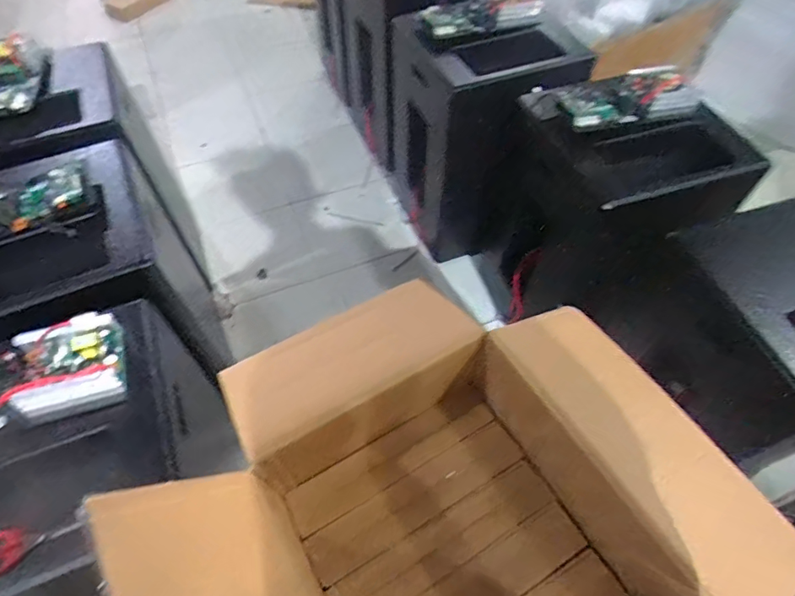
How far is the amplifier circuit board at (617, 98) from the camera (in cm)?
120.9
